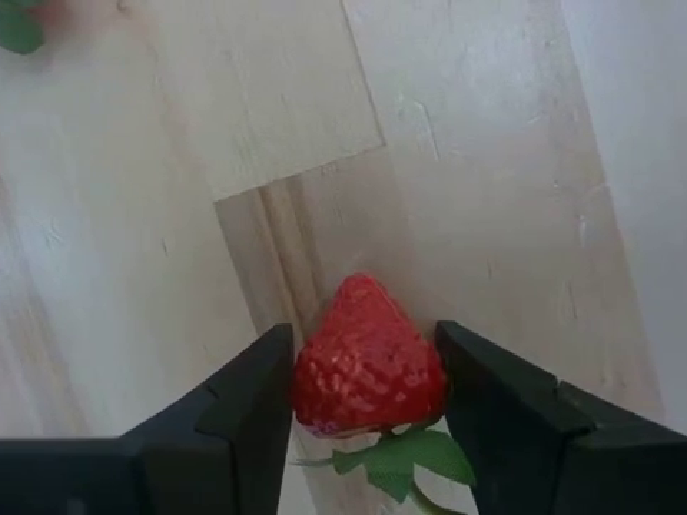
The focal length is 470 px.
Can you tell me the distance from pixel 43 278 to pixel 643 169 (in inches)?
5.99

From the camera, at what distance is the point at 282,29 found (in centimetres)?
11.1

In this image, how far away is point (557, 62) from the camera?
10.9cm

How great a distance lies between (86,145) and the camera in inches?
4.48

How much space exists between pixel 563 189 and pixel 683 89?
0.108 feet

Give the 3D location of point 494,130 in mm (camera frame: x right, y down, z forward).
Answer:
(36, -30, 112)

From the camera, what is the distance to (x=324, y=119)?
114mm

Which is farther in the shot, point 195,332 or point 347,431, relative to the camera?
point 195,332

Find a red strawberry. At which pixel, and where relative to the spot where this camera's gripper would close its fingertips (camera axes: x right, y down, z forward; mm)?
(365, 362), offset (-1, 2, -16)

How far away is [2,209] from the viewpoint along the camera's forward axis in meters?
0.118

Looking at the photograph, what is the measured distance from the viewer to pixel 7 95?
0.114 meters

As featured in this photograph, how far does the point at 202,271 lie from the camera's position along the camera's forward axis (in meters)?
0.118

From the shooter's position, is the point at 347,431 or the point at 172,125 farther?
the point at 172,125

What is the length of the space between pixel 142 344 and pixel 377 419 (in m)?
0.067

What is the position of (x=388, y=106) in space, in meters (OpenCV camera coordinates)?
(0.011, -0.036, 0.112)

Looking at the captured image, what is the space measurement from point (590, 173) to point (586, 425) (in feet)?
0.233

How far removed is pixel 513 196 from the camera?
0.114m
